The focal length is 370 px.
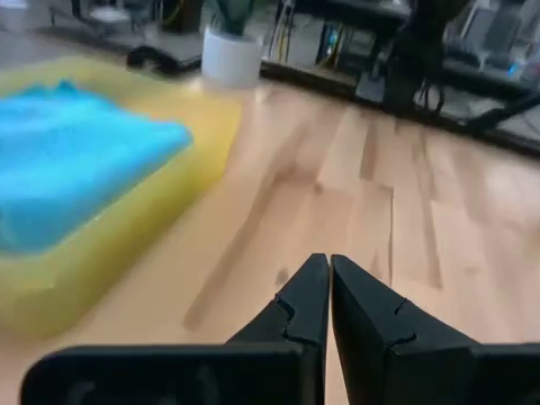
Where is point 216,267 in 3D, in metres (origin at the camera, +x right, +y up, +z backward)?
(-0.038, -0.047, -0.266)

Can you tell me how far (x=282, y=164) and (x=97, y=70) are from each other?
22.2cm

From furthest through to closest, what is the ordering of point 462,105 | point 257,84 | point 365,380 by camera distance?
1. point 462,105
2. point 257,84
3. point 365,380

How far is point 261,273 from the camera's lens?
0.879 feet

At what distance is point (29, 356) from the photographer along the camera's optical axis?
192mm

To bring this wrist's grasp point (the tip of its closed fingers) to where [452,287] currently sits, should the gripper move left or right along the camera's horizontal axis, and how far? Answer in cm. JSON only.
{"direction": "right", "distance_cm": 13.4}

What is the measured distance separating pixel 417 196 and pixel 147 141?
296 mm

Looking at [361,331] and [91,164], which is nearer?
[361,331]

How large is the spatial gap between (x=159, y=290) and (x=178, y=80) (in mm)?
428

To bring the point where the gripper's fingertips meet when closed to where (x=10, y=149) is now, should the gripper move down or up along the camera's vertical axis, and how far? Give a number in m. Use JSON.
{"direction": "up", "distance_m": 0.054}

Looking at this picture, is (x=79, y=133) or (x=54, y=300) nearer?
(x=54, y=300)

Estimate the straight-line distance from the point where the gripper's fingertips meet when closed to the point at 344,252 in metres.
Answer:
0.202

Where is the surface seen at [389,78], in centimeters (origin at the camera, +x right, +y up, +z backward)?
(21.2, 22.0, -63.1)

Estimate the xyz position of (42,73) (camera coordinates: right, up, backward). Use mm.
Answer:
(-212, 120, -354)

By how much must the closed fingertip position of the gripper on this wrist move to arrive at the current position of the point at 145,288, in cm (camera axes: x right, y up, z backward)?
(-9.7, -3.5, -13.1)

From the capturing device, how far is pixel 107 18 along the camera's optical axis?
13.260 ft

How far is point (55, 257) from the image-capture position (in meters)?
0.184

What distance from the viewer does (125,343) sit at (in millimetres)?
206

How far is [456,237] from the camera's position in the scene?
0.353m

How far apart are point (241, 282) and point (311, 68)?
0.570 meters

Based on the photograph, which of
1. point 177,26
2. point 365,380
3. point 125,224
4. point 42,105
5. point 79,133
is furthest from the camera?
point 177,26

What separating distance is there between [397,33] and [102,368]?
0.671 metres

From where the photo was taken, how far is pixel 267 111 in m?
0.547

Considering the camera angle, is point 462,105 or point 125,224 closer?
point 125,224

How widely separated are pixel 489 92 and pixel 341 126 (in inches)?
22.75

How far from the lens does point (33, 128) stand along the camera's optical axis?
26.6cm

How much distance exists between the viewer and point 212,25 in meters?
0.606
